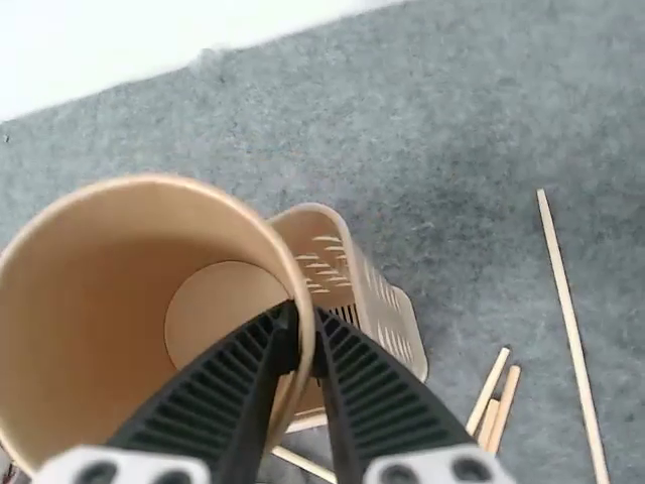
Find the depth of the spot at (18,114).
49.3 centimeters
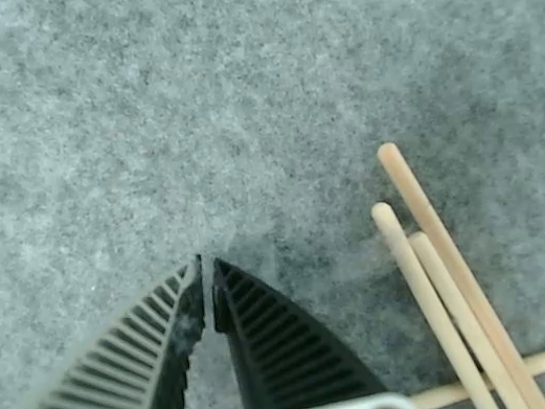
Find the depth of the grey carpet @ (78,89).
12.8 centimeters
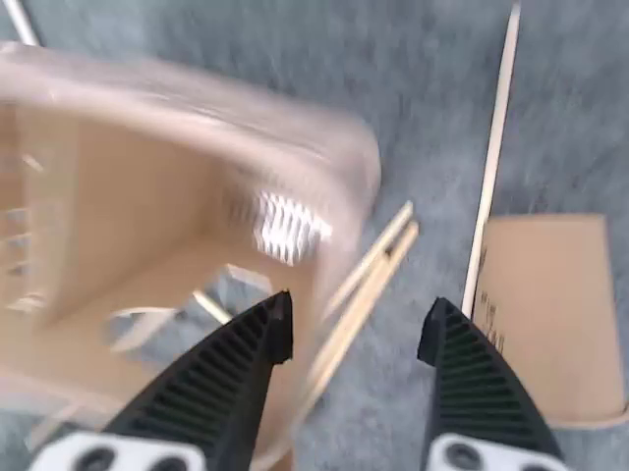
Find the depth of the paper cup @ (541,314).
19.5 centimeters
